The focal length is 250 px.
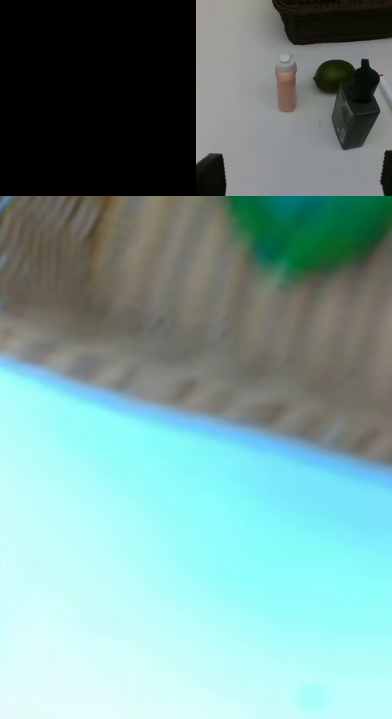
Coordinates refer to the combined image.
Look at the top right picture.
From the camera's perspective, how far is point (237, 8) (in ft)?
2.043

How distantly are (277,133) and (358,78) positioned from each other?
0.581ft

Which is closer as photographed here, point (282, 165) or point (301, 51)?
point (282, 165)

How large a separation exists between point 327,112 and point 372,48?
0.199 m

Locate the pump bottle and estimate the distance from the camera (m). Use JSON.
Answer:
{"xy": [355, 114], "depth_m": 0.307}

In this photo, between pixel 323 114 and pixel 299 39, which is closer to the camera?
pixel 323 114

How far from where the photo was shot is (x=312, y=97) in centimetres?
45.8

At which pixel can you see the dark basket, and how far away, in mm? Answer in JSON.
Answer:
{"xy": [343, 20], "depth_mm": 487}

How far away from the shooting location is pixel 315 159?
15.16 inches

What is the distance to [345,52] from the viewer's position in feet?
1.748

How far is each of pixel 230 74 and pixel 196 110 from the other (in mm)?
98

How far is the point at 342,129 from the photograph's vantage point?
0.367 m

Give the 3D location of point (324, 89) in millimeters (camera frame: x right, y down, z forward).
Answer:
(56, -15, 450)

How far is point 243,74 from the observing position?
19.31 inches

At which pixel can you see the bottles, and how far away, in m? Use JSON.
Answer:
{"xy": [286, 87], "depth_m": 0.381}

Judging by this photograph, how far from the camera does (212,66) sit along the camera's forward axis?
50.2cm

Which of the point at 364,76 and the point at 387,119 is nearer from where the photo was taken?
the point at 364,76

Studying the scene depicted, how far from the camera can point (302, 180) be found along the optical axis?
36.5 cm

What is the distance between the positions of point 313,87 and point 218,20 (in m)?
0.294

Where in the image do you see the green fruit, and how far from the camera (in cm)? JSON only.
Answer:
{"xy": [332, 75], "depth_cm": 43.1}

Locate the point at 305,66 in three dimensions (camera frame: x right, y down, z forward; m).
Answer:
(0.025, -0.065, 0.506)
